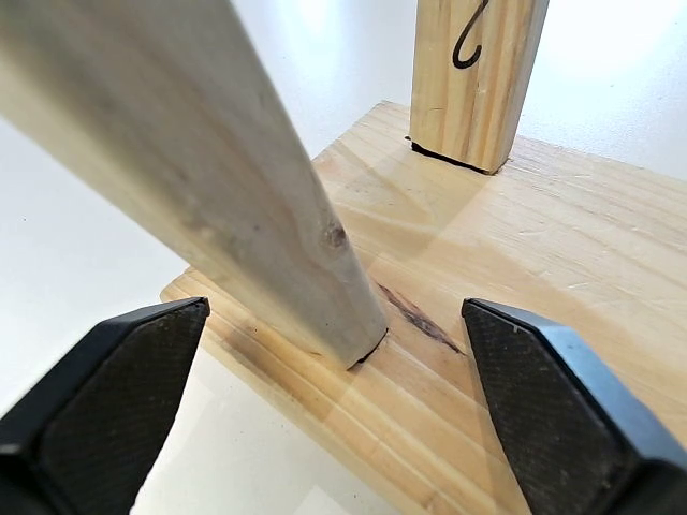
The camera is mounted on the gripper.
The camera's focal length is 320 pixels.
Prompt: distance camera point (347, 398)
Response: 3.8 in

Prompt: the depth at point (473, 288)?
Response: 4.5 in

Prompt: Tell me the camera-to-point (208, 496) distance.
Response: 4.3 in

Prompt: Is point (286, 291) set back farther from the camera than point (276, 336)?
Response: no

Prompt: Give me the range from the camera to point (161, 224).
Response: 2.0 in

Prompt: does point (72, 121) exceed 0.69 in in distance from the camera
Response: yes

